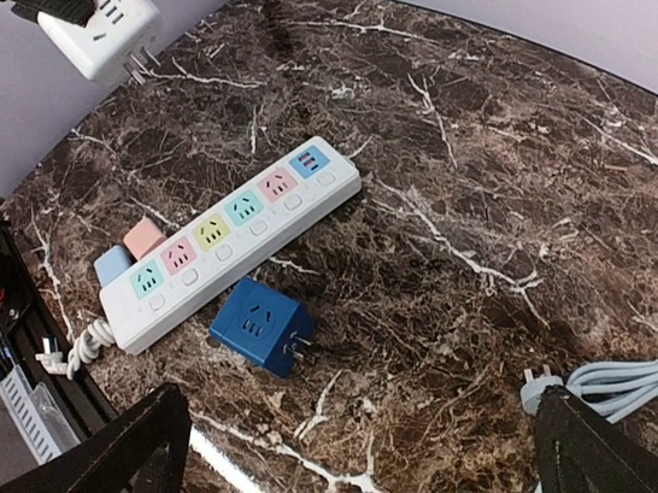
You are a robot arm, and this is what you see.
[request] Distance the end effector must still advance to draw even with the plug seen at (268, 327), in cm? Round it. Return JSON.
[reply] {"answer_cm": 17}
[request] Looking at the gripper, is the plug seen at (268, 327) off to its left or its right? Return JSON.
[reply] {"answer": "left"}
